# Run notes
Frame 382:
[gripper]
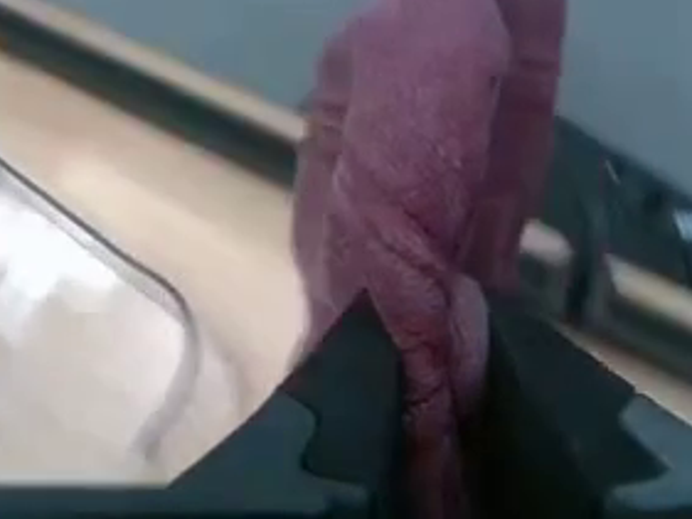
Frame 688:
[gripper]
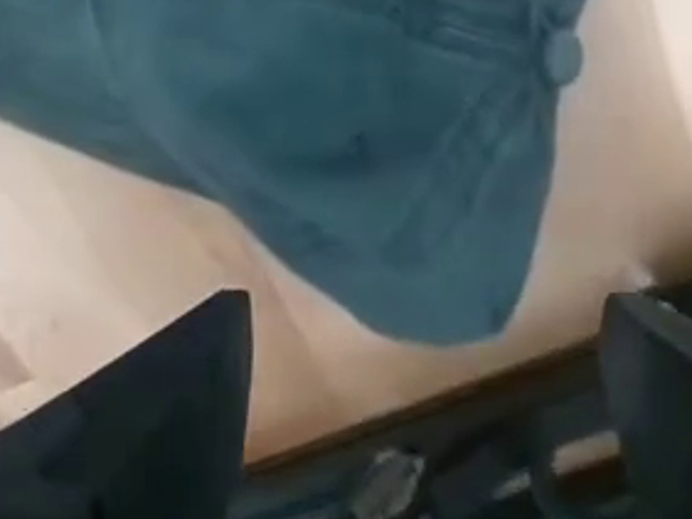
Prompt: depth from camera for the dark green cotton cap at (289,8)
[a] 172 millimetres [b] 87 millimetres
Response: [a] 172 millimetres

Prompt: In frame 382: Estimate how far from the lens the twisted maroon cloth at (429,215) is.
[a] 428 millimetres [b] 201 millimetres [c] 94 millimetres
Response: [c] 94 millimetres

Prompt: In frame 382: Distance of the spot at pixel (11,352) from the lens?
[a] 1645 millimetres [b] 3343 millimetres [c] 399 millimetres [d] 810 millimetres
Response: [c] 399 millimetres

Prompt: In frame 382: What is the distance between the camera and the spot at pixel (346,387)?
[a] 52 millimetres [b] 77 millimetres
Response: [b] 77 millimetres

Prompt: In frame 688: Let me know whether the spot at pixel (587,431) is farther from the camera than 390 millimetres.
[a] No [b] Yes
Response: [a] No

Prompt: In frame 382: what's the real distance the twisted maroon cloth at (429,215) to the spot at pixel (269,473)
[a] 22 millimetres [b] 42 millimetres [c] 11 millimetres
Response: [b] 42 millimetres

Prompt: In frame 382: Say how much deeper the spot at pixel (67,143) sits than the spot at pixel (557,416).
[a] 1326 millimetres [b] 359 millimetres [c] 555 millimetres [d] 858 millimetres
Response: [b] 359 millimetres

